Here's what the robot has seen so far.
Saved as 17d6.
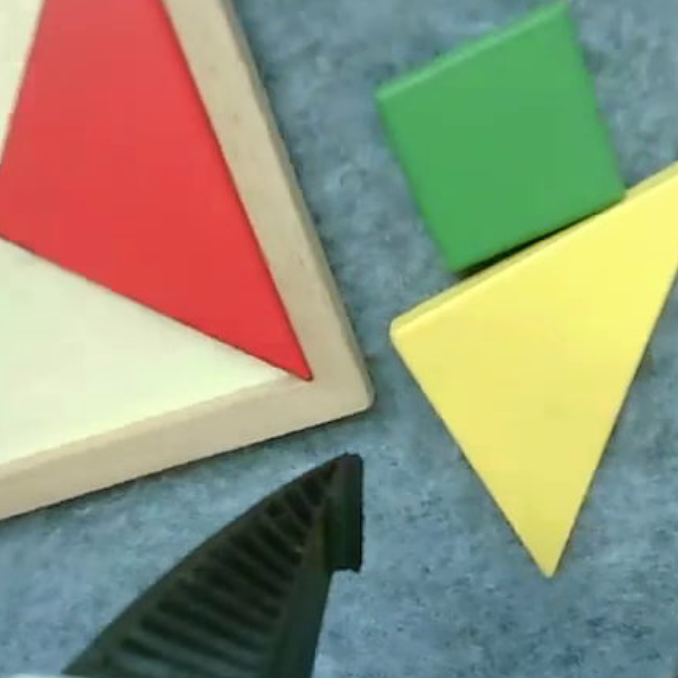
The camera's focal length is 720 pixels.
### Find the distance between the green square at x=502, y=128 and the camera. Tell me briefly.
The green square at x=502, y=128 sits about 12.4 centimetres away.

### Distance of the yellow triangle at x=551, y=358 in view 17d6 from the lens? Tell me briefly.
It's about 14.0 centimetres away.

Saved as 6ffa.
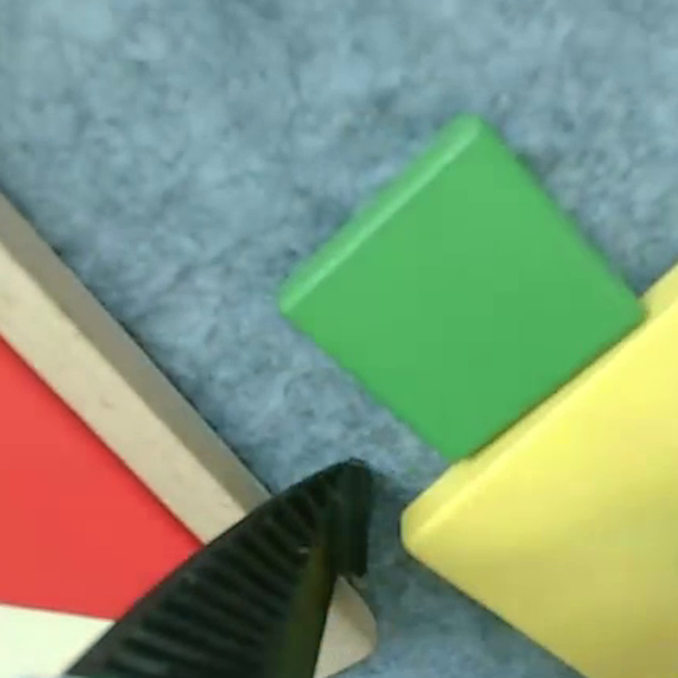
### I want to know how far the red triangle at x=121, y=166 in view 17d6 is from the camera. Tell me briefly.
The depth is 13.0 centimetres.

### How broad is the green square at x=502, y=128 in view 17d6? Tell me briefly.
I'd put it at 3.5 centimetres.

